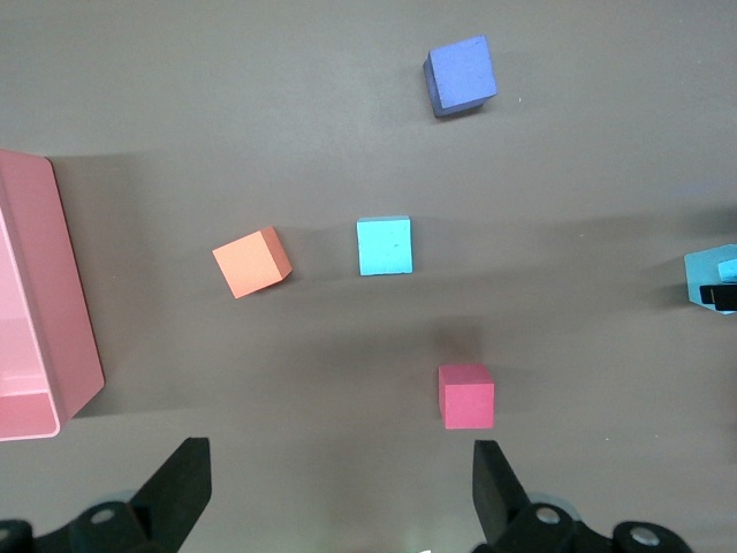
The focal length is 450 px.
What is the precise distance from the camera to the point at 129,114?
521mm

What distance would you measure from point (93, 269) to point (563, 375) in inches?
24.57

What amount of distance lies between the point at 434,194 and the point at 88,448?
0.59 meters

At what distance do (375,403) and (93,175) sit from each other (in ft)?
1.50

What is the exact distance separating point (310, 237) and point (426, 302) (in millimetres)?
167

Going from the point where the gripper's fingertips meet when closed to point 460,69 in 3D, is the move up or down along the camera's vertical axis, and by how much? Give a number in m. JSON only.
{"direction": "up", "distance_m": 0.277}

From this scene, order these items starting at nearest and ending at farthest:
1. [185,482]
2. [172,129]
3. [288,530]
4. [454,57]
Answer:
[185,482] < [454,57] < [172,129] < [288,530]

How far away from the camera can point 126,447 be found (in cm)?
62.0

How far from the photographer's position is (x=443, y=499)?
0.63m

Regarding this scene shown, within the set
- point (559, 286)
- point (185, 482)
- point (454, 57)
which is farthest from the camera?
point (559, 286)

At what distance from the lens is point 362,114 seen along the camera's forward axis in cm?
51.8

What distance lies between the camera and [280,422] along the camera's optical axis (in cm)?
60.9

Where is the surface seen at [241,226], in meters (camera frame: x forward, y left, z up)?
(0.549, 0.161, 0.068)

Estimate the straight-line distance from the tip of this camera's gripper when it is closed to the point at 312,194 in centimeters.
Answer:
41.5

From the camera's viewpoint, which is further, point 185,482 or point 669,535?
point 185,482

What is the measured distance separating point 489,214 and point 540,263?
89mm

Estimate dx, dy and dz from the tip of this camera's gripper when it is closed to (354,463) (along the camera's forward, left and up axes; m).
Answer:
(0.457, 0.015, -0.192)

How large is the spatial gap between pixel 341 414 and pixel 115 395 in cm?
30.8

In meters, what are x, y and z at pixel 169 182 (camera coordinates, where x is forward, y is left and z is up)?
(0.538, 0.245, 0.120)

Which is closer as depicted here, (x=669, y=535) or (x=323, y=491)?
(x=669, y=535)

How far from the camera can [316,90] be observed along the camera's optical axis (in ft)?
1.68

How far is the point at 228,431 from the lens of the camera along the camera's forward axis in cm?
61.3

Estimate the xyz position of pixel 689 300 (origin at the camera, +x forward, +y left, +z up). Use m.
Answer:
(0.563, -0.403, -0.024)

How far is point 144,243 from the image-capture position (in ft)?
1.82

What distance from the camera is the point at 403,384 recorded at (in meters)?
0.59

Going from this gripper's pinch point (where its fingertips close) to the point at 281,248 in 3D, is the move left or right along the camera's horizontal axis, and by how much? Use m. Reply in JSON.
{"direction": "left", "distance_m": 0.100}

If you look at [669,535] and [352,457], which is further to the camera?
[352,457]
